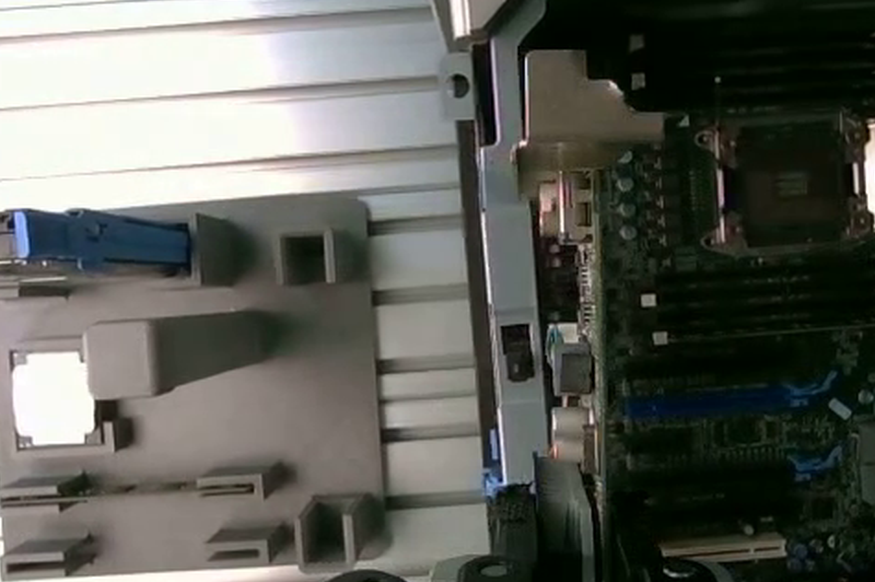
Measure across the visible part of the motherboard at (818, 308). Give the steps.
True size ≈ 25.7 cm
Opposite edges: (801, 109), (842, 569)
Apparent size = √((842 - 801)² + (569 - 109)²) = 462 px
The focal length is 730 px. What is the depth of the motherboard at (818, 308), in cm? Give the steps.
Distance from the camera = focal length · true size / apparent size = 730 · 25.7 / 462 = 40.6 cm
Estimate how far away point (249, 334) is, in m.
0.391
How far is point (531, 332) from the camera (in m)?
0.248
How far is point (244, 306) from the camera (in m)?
0.407
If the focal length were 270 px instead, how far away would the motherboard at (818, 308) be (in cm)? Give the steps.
Distance from the camera = focal length · true size / apparent size = 270 · 25.7 / 462 = 15.0 cm
